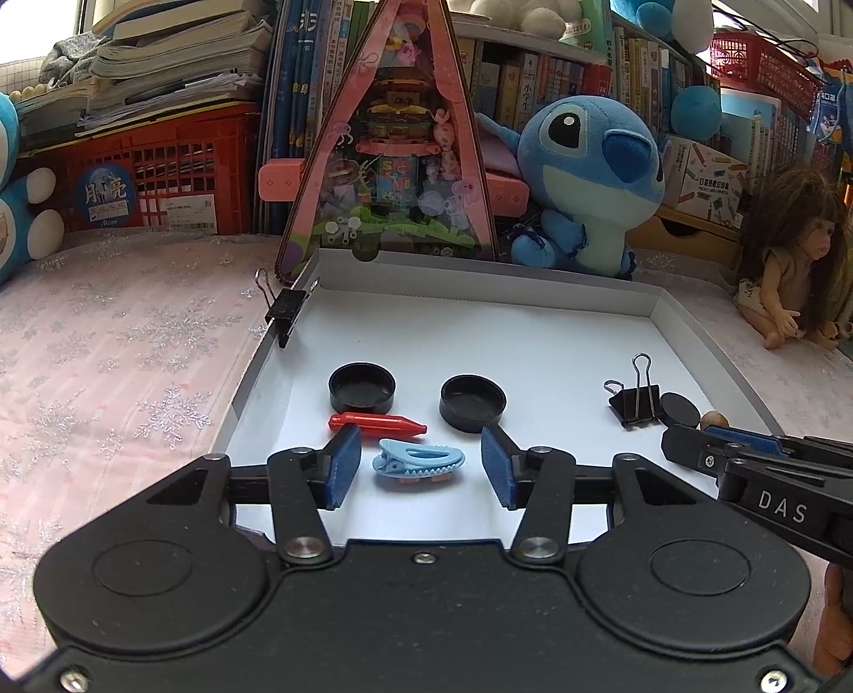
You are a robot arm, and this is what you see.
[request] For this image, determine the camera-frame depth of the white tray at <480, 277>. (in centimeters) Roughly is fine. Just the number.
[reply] 30
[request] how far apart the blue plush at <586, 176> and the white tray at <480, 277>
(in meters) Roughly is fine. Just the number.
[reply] 0.12
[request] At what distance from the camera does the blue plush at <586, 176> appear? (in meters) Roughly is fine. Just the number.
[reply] 0.28
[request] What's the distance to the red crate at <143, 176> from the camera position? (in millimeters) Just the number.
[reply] 322
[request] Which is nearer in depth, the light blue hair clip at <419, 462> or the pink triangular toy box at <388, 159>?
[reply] light blue hair clip
